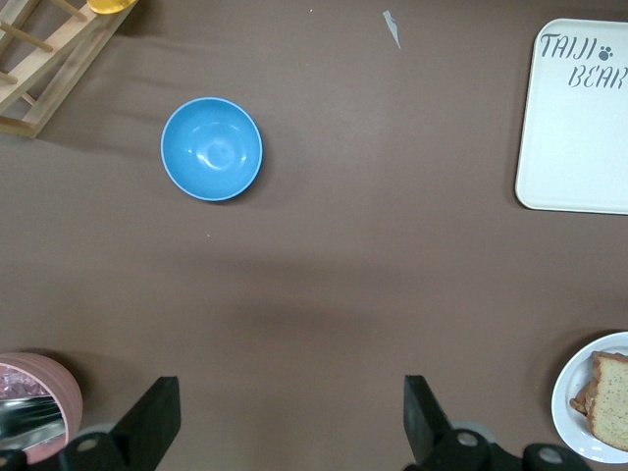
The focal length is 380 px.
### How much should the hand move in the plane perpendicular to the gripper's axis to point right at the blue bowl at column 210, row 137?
Left by 140 millimetres; up by 173 millimetres.

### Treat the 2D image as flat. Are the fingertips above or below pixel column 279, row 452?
Above.

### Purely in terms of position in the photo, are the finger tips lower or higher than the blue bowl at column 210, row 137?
Lower.

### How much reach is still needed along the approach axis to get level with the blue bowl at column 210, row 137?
Around 386 millimetres.

